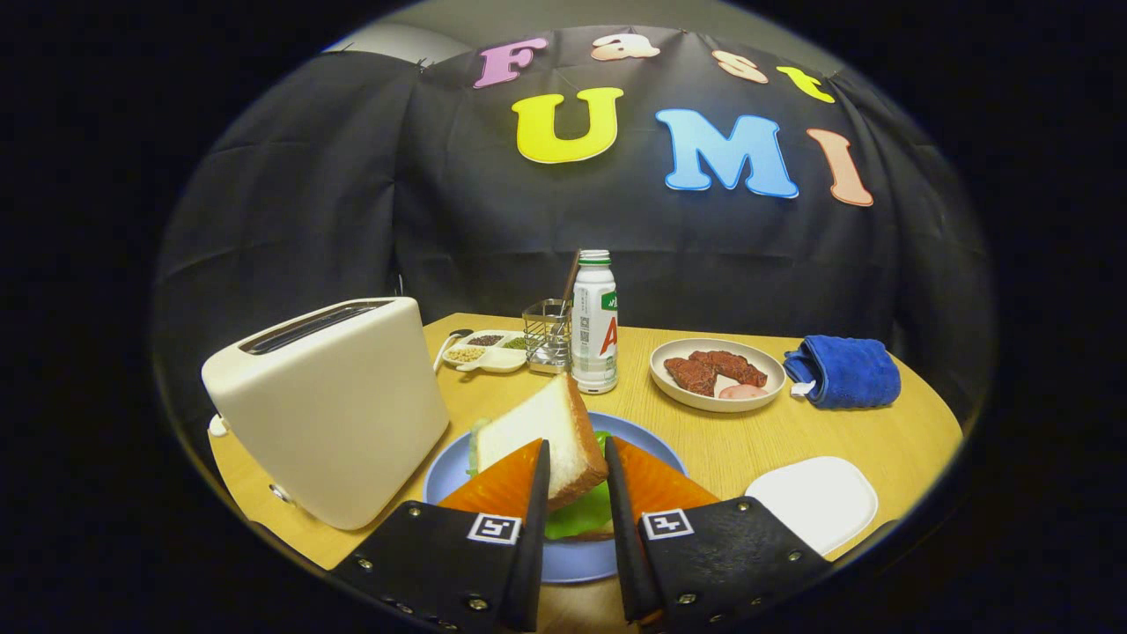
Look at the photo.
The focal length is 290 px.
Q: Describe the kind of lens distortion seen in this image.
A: Circular fisheye with black corners.
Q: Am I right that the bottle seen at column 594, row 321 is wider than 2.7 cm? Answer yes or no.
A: yes
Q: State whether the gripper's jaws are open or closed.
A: The gripper's jaws are partly open, with a gap between them.
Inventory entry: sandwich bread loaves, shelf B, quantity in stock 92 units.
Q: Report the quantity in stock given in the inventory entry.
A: The quantity in stock is 92 units.
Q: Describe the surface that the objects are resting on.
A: The objects are resting on a light wood-grain table.
